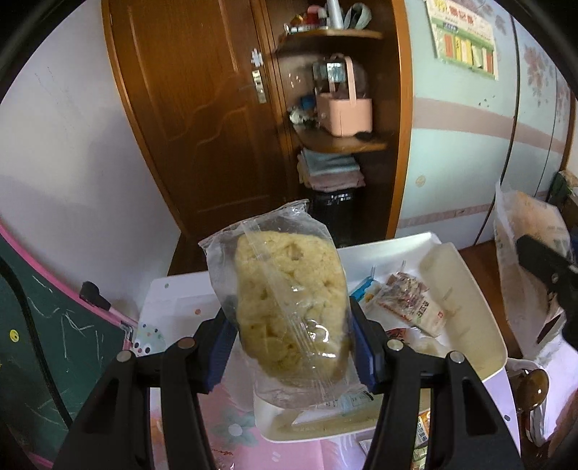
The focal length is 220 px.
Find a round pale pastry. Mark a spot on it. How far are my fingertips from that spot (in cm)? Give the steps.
Where the fingertips would meet: pixel (286, 303), depth ≈ 13.1 cm
Round pale pastry: pixel (302, 276), depth ≈ 10.2 cm
Ahead = object depth − fingertip depth = 10.2 − 13.1 = -2.9 cm
Right of the fingertips ≈ 0.7 cm
Down from the fingertips ≈ -2.0 cm
Distance = √(ahead² + right² + down²) = √((-2.9)² + 0.7² + (-2.0)²) = 3.6 cm
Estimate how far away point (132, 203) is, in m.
1.012
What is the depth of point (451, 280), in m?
0.288
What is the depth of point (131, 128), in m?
0.972
